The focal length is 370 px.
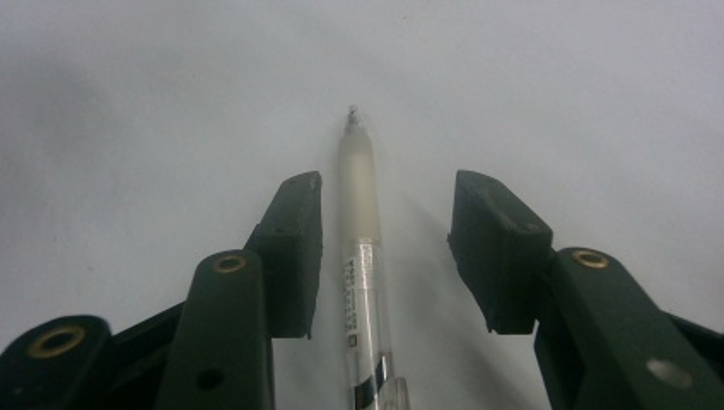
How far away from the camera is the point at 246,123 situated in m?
0.139

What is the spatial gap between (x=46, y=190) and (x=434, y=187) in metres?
0.131

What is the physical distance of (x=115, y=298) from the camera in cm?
10.7

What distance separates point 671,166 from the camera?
0.419ft

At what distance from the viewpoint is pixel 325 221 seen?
119mm

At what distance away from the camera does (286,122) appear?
0.139 meters

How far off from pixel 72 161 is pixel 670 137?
215 mm

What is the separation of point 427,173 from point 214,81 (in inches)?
3.71

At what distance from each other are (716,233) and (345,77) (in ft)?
0.447

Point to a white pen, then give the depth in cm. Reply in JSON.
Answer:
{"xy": [359, 212], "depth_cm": 11.0}

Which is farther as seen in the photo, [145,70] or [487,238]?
[145,70]

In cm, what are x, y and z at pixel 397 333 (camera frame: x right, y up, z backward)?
(1.0, -3.5, -10.2)

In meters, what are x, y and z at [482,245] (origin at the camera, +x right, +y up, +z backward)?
(0.026, -0.009, -0.081)

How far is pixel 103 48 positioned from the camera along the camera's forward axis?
16.1cm

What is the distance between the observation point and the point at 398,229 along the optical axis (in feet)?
0.384

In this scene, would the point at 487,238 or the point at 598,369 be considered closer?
the point at 598,369

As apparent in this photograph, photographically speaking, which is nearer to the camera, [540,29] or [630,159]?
[630,159]

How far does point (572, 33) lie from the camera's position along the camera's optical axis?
6.41 inches
